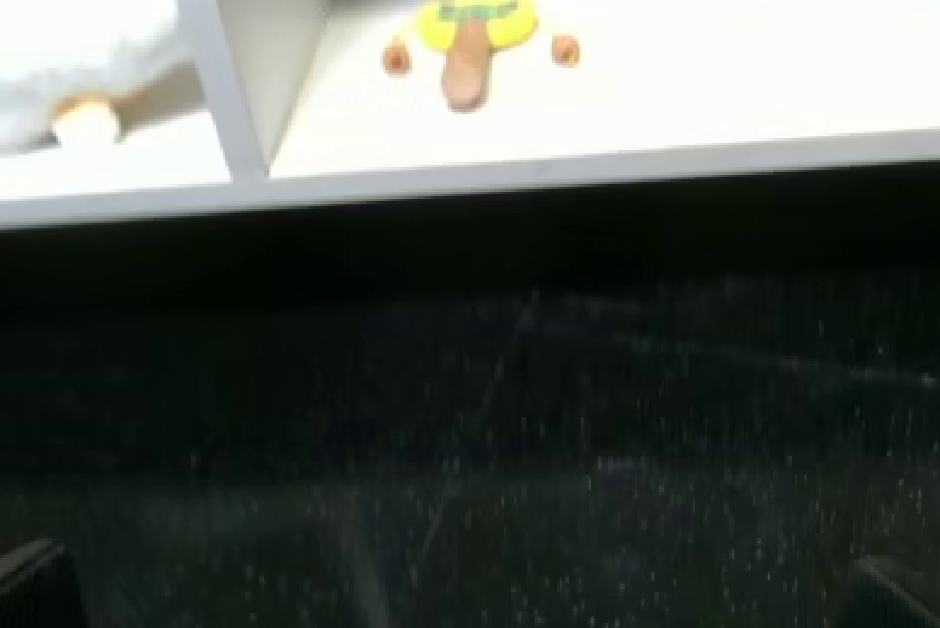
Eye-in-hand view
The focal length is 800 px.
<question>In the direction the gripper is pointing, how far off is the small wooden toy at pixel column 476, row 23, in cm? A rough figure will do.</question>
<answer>26 cm</answer>
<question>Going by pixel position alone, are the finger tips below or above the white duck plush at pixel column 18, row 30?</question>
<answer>Below</answer>
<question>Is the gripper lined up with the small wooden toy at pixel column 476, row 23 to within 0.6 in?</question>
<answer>No</answer>
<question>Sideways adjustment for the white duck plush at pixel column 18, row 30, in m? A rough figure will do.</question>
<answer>Left: 0.14 m</answer>
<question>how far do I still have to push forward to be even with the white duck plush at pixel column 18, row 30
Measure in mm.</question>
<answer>185 mm</answer>
